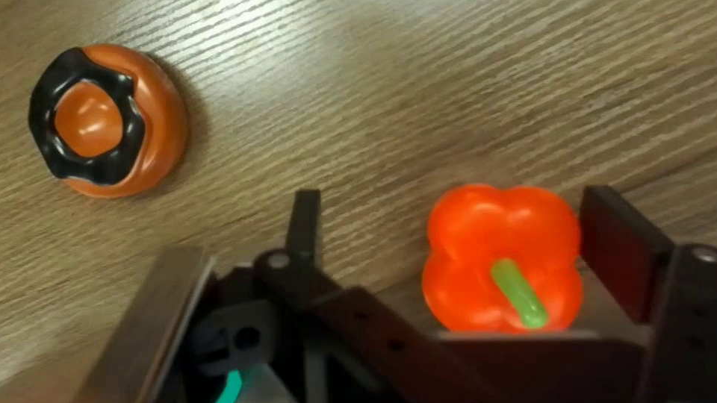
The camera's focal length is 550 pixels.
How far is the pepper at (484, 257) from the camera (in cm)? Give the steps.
Actual size ≈ 4.6 cm
Opposite edges: (428, 256), (577, 261)
Size in the image = √((577 − 428)² + (261 − 256)²) = 149 px
Depth = focal length × actual size ÷ size in the image = 550 × 4.6 ÷ 149 = 17.0 cm
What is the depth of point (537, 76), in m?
0.206
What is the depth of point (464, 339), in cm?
10.1
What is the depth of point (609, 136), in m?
0.203
